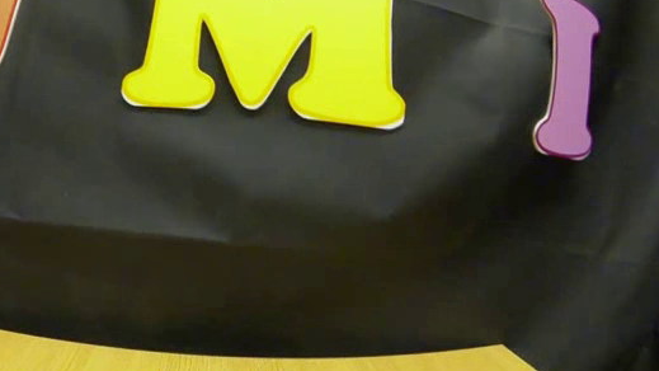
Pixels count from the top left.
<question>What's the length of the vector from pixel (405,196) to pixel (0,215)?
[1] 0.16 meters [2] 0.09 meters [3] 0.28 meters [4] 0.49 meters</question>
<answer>4</answer>
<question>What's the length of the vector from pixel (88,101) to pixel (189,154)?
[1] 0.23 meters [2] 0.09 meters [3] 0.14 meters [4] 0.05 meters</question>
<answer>3</answer>
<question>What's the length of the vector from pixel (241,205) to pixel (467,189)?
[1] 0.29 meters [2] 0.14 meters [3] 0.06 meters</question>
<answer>1</answer>
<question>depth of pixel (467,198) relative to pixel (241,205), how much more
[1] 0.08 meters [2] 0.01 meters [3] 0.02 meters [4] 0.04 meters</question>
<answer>1</answer>
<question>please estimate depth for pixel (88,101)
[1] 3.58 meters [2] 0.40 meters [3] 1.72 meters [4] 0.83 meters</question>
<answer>2</answer>
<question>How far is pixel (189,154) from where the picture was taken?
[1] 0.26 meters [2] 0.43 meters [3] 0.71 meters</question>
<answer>2</answer>
